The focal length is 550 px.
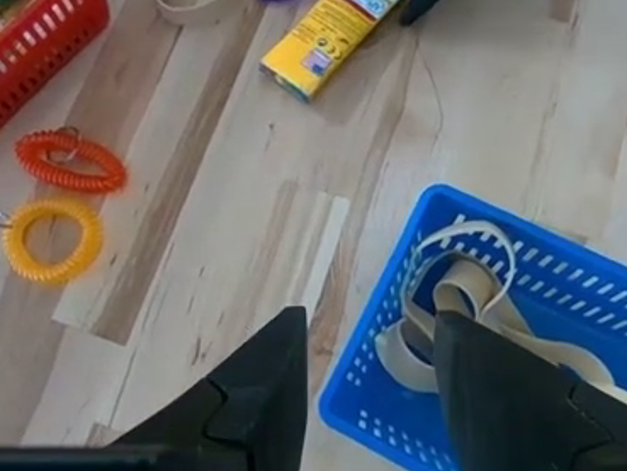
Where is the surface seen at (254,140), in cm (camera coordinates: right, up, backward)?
(-3.4, 5.4, -31.6)

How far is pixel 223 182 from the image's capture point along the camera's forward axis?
0.310 meters

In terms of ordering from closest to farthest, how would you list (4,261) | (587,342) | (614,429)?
1. (614,429)
2. (587,342)
3. (4,261)

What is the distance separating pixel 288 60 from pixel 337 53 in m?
0.028

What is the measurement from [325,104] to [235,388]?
0.268 meters

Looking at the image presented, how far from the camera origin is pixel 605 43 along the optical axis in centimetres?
32.1

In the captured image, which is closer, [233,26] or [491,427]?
[491,427]

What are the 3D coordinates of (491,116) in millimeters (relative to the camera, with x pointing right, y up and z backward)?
(101, 68, -312)

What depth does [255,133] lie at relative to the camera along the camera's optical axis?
0.317 m

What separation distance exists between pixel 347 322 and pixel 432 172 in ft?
0.313

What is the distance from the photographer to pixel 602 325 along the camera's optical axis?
0.881ft

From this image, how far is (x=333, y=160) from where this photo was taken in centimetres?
31.0

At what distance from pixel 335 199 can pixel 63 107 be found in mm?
172

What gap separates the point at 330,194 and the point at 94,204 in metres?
0.133

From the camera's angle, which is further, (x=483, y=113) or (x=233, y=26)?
(x=233, y=26)

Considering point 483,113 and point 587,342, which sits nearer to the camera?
point 587,342

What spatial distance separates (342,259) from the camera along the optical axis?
0.966ft

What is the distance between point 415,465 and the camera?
0.691 feet

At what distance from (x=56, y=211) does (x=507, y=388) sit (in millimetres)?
291

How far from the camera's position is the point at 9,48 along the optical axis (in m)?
0.291

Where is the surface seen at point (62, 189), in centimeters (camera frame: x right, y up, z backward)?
(-14.3, 2.6, -31.3)

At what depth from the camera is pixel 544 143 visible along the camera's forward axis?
30.6 centimetres

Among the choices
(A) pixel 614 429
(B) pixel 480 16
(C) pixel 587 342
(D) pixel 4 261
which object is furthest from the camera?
(B) pixel 480 16
